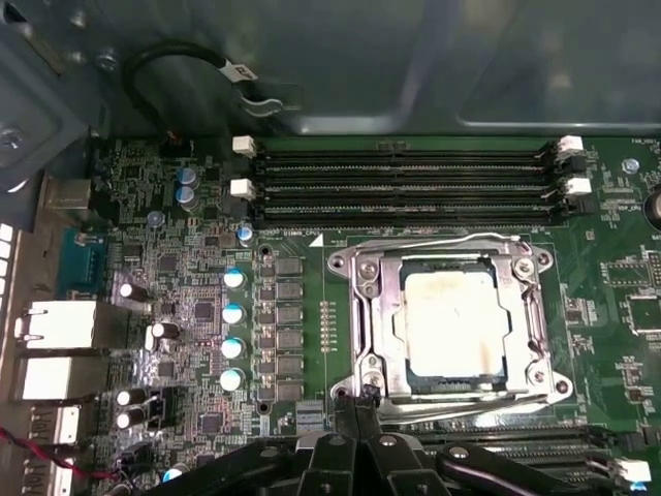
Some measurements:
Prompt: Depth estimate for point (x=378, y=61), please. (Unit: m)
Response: 0.156m

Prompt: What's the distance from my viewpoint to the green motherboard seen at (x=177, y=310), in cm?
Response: 17.8cm

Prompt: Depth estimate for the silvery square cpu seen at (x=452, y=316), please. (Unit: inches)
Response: 6.8in

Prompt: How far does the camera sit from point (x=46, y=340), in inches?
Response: 5.7in

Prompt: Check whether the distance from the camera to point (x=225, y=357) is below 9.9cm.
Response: No

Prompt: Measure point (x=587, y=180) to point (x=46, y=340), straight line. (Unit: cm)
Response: 22.7cm

